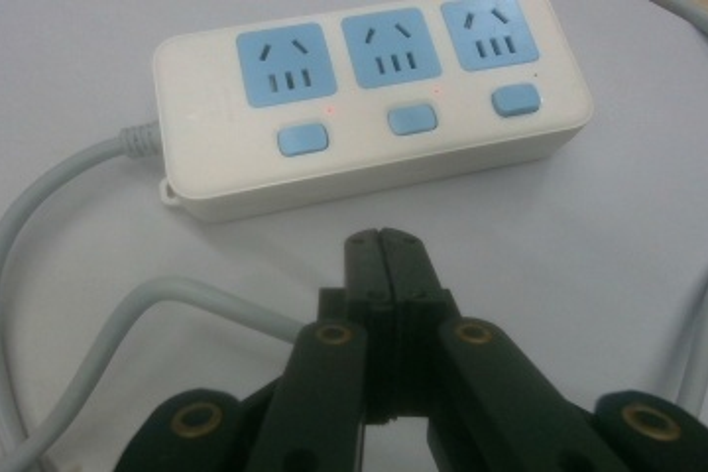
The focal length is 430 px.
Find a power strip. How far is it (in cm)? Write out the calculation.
Location: (368, 97)
Edges: (160, 135), (577, 65)
Size in the image = √((577 - 160)² + (135 - 65)²) = 423 px
True size ≈ 16.4 cm
Distance = focal length · true size / size in the image = 430 · 16.4 / 423 = 16.7 cm
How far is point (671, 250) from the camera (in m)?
0.184
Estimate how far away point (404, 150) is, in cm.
15.7
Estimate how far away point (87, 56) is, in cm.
19.3
